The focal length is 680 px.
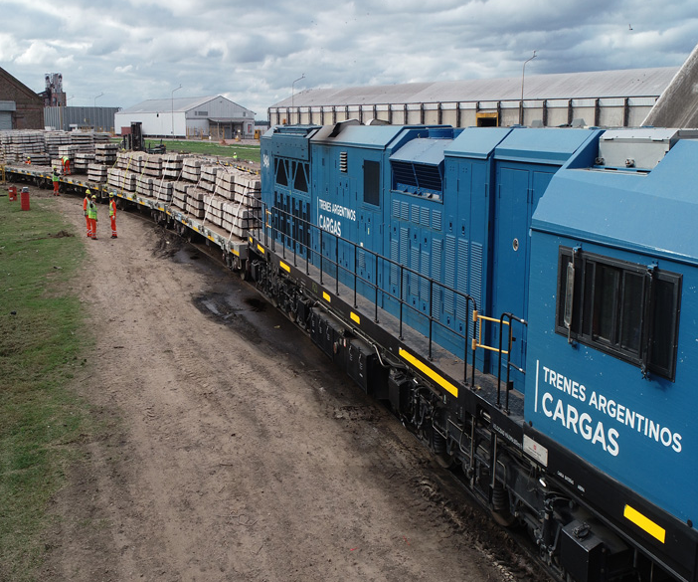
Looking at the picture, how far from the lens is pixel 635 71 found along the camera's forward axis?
163 ft

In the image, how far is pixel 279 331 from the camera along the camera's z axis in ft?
48.3

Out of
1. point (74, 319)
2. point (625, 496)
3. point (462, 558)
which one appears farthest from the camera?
point (74, 319)

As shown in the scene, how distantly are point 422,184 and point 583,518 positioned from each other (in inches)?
212

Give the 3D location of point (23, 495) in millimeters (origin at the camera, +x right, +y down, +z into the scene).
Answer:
(-3952, 2487, 7991)

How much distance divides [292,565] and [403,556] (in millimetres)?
1158

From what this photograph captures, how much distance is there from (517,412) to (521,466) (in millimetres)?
525

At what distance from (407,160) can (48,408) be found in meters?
6.74

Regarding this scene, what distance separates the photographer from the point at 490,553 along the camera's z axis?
715 cm

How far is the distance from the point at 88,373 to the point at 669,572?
9.94 meters

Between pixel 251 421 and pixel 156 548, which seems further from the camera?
pixel 251 421

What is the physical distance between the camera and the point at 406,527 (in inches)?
300

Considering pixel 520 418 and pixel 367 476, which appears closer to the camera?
pixel 520 418

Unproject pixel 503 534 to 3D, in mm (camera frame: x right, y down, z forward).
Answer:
(1681, 2659, 7457)

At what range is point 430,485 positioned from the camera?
854 cm

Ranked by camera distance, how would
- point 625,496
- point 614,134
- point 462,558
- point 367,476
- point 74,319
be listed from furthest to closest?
point 74,319 > point 367,476 > point 462,558 > point 614,134 > point 625,496

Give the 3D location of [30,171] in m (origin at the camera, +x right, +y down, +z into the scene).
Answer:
(-19.14, -7.17, 40.02)

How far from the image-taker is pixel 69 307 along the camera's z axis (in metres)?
15.9

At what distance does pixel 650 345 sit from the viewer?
4.62 meters

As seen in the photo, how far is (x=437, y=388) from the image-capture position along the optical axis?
8.10 meters

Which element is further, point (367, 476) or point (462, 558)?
point (367, 476)

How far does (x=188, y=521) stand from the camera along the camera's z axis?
7609mm

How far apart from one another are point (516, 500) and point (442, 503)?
4.44 feet
